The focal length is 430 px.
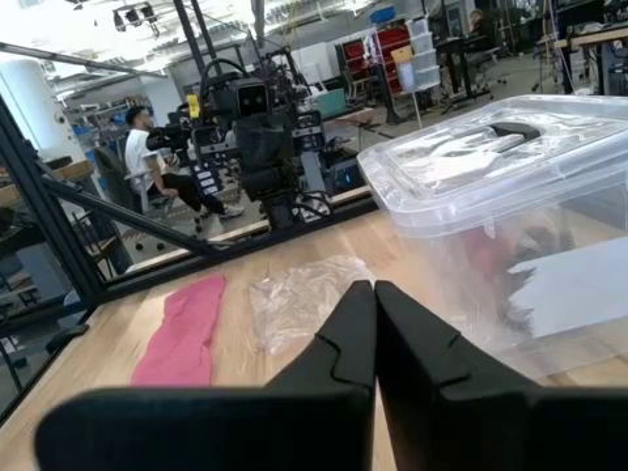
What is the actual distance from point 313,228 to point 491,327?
0.495 metres

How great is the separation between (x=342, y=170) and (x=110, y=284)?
79.79 inches

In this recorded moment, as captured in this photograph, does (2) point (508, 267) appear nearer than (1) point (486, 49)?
Yes

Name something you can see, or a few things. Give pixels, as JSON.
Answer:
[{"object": "seated person", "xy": [147, 155]}]

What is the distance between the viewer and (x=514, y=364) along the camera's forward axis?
0.301 metres

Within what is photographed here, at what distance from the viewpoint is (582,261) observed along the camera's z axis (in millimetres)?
258

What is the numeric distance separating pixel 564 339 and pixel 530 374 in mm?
37

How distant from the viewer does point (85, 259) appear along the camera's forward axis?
747 millimetres

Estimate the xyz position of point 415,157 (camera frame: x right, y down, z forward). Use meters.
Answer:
(0.090, -0.069, 0.374)

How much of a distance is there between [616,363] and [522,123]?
0.195m

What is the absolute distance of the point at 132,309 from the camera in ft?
2.289

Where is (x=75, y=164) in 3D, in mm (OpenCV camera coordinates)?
(-982, -294, 1792)

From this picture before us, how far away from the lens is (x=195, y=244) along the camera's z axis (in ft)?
2.488

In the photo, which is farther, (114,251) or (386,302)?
(114,251)

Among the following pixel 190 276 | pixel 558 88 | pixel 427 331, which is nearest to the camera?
pixel 427 331

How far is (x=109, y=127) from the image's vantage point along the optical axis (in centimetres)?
445.8

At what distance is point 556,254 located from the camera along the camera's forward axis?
10.07 inches

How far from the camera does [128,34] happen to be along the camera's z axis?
435.1cm
